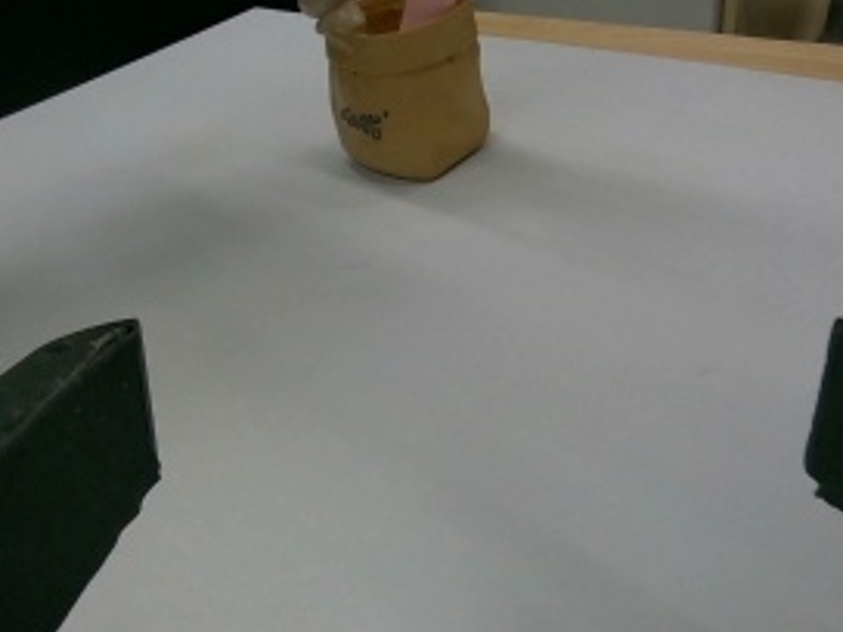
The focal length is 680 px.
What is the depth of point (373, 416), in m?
0.228
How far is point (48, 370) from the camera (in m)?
0.074
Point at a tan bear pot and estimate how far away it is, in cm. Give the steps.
Location: (410, 113)
Edge pixels: (333, 95), (477, 74)
Size in the image = √((477 − 333)² + (95 − 74)²) = 146 px
Physical size ≈ 7.3 cm
Distance = focal length × physical size / size in the image = 680 × 7.3 / 146 = 34.0 cm
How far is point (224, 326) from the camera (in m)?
0.284
